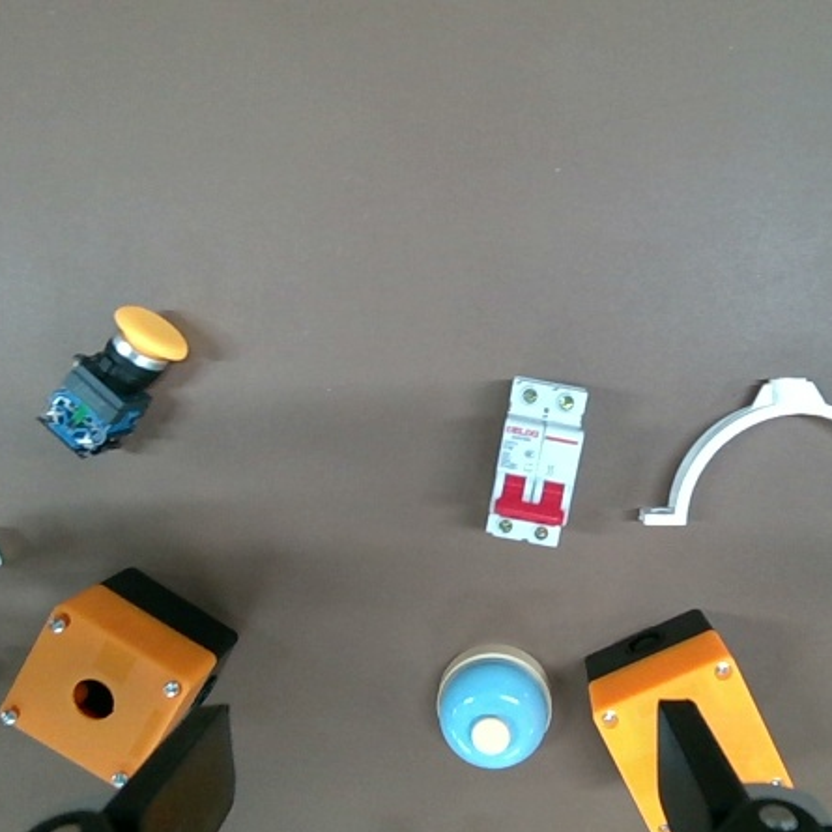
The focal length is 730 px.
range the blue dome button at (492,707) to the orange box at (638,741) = 0.08 m
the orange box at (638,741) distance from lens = 0.34 m
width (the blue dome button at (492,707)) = 0.06 m
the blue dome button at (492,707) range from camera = 0.37 m
